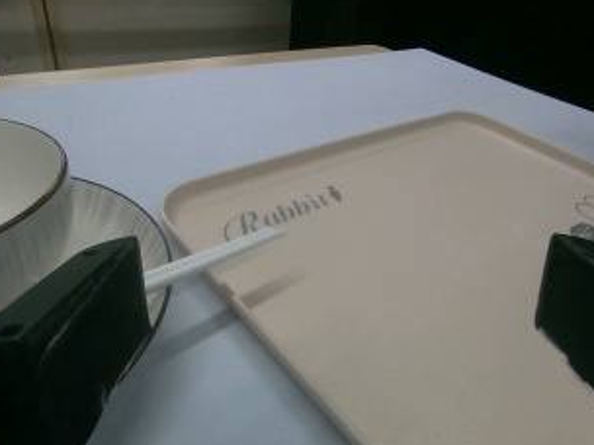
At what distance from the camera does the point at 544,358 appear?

216 mm

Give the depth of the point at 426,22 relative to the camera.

1191 mm

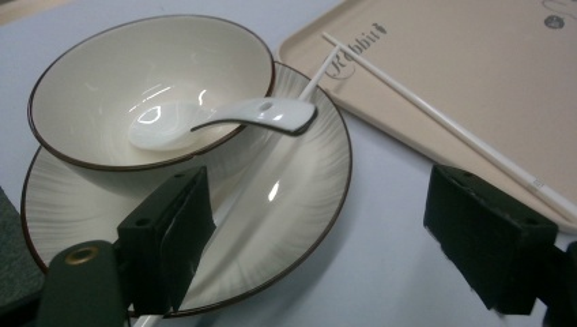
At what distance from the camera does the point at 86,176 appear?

124 mm

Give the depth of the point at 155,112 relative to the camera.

187 mm

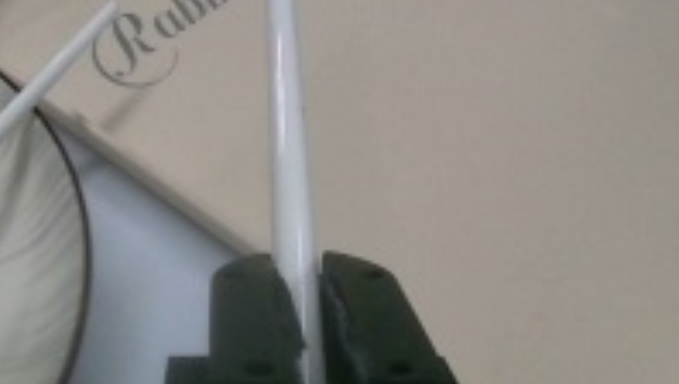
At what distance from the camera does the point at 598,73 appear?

315 mm

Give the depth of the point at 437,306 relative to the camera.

221 mm

